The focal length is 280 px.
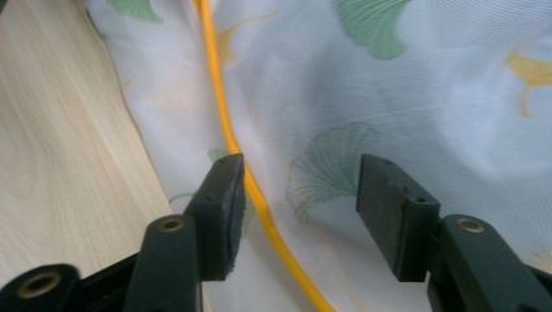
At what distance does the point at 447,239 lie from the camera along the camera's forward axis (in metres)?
0.07

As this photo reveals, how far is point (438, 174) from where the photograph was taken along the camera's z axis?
0.11 m

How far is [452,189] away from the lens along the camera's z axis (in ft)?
0.34

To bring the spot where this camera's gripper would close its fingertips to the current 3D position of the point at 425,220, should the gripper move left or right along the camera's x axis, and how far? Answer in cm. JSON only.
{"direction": "right", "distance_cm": 2.9}

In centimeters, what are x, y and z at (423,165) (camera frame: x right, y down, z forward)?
(5.7, 0.4, 10.9)

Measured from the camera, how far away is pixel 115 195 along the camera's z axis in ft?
0.55

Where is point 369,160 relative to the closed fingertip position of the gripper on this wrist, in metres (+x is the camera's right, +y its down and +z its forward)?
(0.023, -0.005, -0.016)

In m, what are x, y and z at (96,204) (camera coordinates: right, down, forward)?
(-0.104, 0.029, 0.163)

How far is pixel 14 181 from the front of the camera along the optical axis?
162 mm

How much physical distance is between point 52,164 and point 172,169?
70 millimetres

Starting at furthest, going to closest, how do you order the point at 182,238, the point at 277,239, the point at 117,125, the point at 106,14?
the point at 106,14 → the point at 117,125 → the point at 277,239 → the point at 182,238

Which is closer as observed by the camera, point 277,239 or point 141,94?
point 277,239

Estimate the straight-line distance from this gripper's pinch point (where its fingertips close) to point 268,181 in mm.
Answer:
35

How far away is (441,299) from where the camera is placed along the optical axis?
67 mm

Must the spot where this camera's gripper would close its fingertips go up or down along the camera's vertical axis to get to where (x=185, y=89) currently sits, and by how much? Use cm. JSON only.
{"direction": "up", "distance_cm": 5.4}

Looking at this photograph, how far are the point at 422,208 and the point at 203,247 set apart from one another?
0.06 meters

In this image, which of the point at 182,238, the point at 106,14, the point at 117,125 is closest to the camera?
the point at 182,238

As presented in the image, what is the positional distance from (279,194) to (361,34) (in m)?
0.08

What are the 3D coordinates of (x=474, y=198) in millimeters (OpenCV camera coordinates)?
(73, 16, 103)

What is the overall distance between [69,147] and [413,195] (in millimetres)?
192

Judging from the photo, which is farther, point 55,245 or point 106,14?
point 106,14

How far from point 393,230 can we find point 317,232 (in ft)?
0.20

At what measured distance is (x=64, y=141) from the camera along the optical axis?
17.4 cm

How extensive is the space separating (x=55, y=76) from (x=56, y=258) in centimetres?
12.0

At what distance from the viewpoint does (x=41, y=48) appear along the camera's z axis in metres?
0.20

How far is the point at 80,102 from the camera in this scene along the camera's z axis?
7.30 inches

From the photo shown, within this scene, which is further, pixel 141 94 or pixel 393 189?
pixel 141 94
